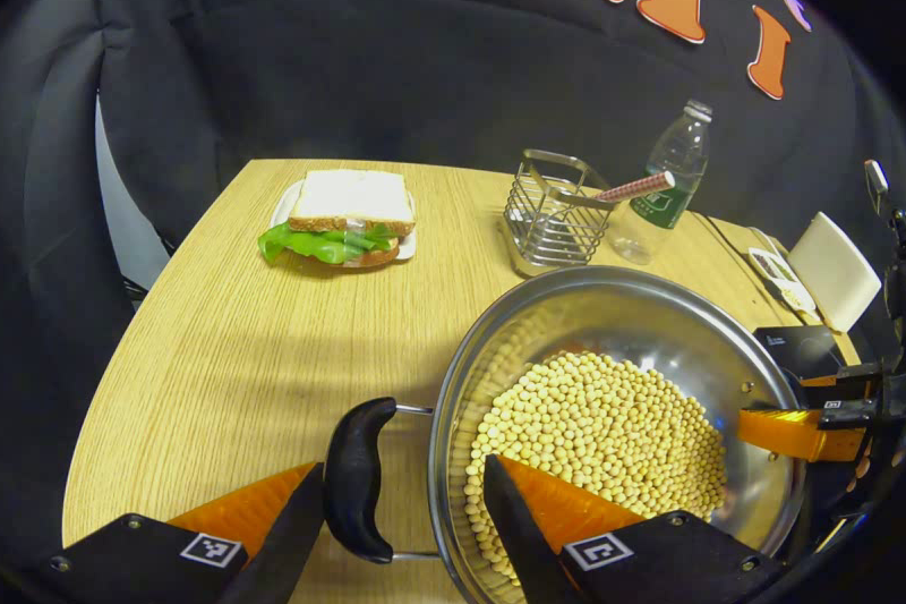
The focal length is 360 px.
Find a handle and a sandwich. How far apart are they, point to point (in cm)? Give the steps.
Handle: at (353, 462), depth ≈ 12.9 cm
Sandwich: at (349, 224), depth ≈ 26.5 cm
Offset in the image plane ≈ 13.8 cm
Depth offset = 26.5 - 12.9 = 13.6 cm
Distance = √(offset in the image plane² + depth offset²) = √(13.8² + 13.6²) = 19.4 cm
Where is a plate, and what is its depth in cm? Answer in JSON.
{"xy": [409, 253], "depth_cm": 30.2}
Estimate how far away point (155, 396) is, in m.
0.183
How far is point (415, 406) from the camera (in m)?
0.204
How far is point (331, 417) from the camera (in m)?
0.196
